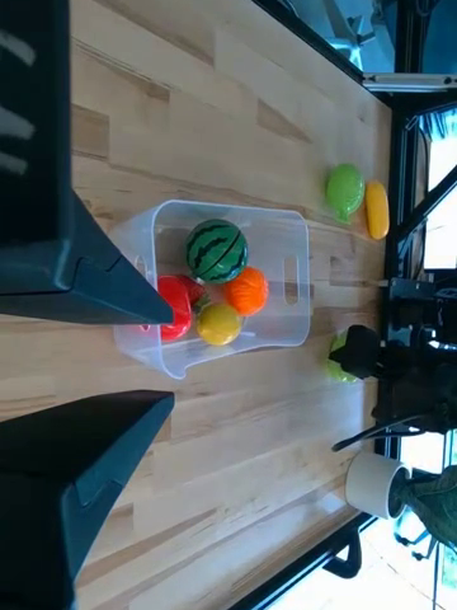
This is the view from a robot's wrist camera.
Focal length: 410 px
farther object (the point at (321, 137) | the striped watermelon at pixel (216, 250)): The point at (321, 137)
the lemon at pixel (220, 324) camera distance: 40.4 cm
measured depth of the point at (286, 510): 56.5 cm
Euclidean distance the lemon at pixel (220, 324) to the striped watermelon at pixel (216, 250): 7.1 cm
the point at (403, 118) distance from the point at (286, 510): 67.8 cm
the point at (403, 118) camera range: 73.7 cm
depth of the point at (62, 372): 33.9 cm
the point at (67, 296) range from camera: 6.1 cm
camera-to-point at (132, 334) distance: 34.3 cm
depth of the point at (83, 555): 5.8 cm
